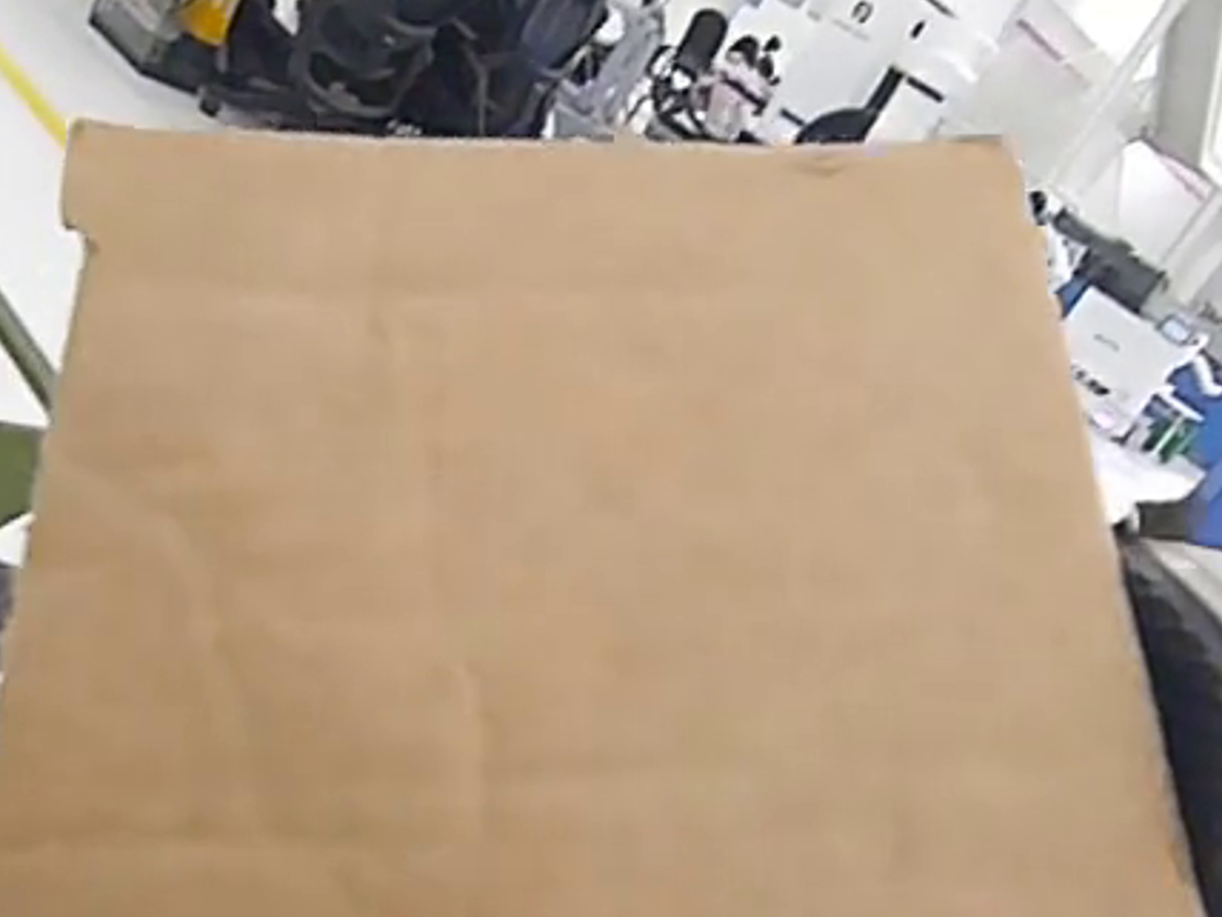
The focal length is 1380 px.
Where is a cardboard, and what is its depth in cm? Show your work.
Pixel: (575, 758)
Opposite edges: (1, 693), (1151, 716)
Size in pixels = sqrt((1151 - 1)^2 + (716 - 693)^2) = 1150 px
Actual size ≈ 7.5 cm
Depth = focal length * actual size / size in pixels = 1380 * 7.5 / 1150 = 9.0 cm
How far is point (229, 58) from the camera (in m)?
4.497
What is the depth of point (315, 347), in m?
0.103
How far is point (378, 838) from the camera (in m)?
0.085
